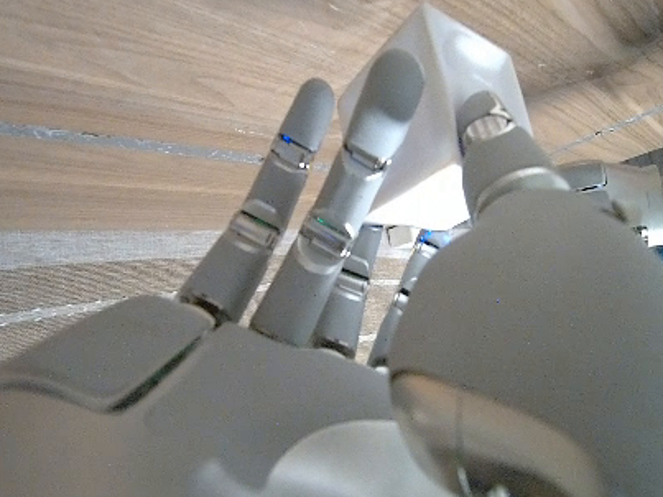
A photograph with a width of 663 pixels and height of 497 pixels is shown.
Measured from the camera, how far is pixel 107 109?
0.822ft

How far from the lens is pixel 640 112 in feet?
1.307

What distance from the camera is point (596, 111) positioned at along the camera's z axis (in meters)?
0.376

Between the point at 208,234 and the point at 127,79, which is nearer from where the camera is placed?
the point at 127,79

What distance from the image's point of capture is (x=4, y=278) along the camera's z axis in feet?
1.440

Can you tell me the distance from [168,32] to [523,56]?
0.235m

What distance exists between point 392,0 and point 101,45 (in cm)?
15.2

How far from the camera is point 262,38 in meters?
0.208

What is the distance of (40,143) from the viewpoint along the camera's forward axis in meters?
0.281

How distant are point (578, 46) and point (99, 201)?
0.461 m

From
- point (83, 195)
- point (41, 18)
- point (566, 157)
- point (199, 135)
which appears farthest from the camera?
point (566, 157)

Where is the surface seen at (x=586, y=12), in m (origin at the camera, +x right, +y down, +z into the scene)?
(0.162, -0.138, 0.226)

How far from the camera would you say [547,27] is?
0.233 m

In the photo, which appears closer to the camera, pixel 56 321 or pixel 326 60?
pixel 326 60

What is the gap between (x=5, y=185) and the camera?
1.100ft

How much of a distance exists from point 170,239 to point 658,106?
639 mm

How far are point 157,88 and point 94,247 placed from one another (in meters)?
0.342

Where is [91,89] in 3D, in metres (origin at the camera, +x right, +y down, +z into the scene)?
(-0.143, -0.088, 0.230)

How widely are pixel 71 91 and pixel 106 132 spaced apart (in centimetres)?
5.1

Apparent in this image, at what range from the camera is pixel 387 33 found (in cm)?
21.9

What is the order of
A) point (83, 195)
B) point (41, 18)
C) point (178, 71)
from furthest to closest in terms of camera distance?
point (83, 195) → point (178, 71) → point (41, 18)

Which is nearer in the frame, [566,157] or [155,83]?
[155,83]

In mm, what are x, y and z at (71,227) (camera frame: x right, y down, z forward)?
(-323, -23, 476)
